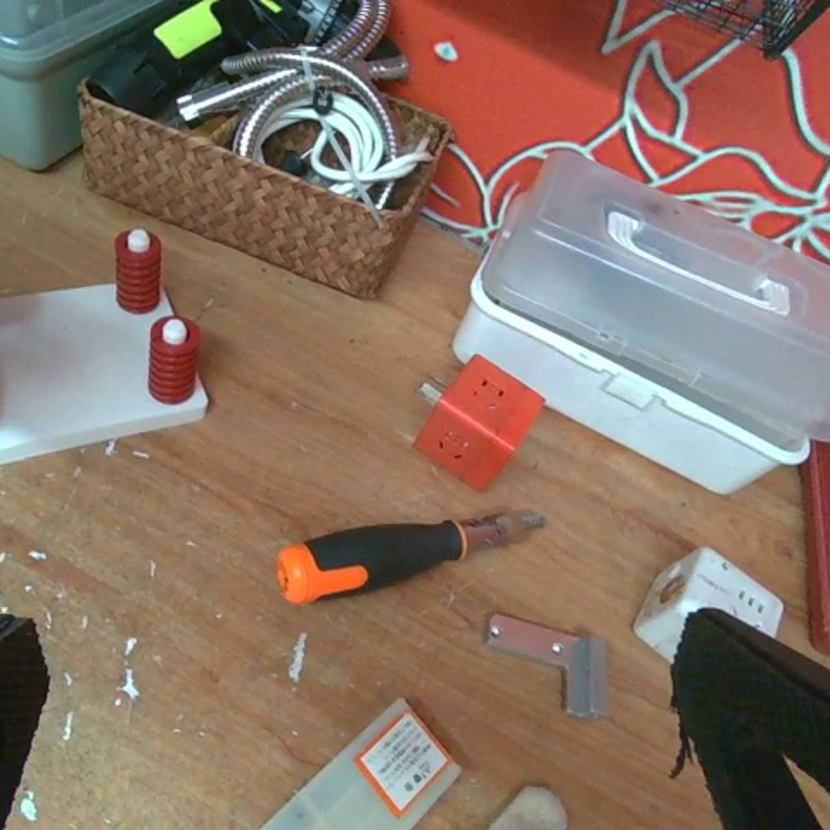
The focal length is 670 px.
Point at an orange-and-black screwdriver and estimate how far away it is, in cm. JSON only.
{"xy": [386, 555], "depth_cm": 38.6}
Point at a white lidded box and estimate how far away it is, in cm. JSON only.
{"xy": [668, 338], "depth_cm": 45.1}
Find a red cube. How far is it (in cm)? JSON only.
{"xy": [481, 419], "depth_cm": 43.3}
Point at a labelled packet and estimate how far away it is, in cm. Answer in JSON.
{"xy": [376, 759], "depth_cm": 33.7}
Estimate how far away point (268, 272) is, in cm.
54.8
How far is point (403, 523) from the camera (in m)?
0.41
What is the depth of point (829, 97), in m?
0.48
